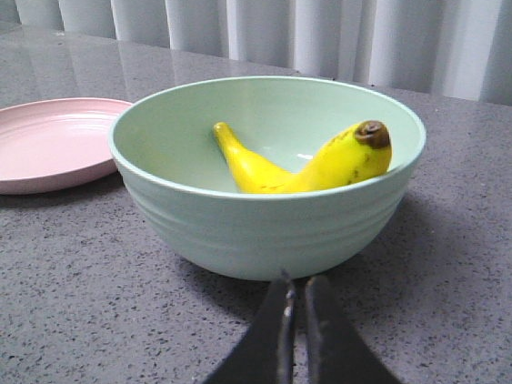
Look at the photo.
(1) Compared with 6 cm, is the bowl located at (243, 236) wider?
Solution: yes
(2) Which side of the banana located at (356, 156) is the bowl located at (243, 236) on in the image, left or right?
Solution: left
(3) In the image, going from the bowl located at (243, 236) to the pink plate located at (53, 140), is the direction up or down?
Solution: up
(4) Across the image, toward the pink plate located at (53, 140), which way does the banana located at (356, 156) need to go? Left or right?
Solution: left
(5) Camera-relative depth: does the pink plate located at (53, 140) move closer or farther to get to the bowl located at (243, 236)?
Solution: closer
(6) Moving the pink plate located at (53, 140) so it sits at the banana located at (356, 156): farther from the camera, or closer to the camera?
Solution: closer
